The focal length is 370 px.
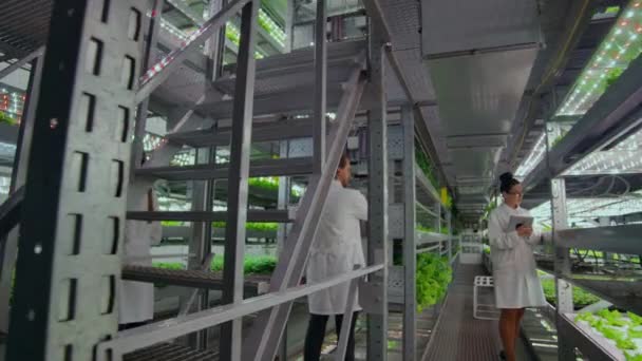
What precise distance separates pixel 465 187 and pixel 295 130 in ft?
20.5

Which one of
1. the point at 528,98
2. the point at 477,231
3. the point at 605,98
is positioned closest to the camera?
the point at 605,98

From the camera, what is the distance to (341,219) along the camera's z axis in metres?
2.22

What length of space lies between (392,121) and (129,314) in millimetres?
2937

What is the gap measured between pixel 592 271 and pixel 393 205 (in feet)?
4.92

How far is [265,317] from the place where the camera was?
115 centimetres

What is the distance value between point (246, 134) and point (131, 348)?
0.59 m

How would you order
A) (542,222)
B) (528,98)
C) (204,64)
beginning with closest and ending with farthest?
(204,64), (528,98), (542,222)

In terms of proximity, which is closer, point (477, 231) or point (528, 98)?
point (528, 98)

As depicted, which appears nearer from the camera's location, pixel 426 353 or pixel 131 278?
pixel 131 278

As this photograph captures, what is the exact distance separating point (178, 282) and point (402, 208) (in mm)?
2356

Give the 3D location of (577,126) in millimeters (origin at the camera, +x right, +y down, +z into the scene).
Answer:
(1518, -322, 2195)

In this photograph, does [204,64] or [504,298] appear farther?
[504,298]

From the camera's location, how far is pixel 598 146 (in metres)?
2.04

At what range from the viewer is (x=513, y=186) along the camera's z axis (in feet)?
10.2

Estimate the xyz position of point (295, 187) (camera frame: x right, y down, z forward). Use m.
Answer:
(-0.48, 0.13, 6.84)

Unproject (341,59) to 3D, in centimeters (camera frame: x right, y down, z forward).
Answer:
(11, -67, 205)

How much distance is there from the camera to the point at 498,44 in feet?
6.20

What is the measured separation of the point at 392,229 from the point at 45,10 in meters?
2.67

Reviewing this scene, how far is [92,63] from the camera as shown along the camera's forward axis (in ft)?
1.91

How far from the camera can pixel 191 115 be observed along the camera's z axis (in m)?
2.14

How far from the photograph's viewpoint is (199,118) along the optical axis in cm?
219

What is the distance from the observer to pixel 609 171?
2.38m
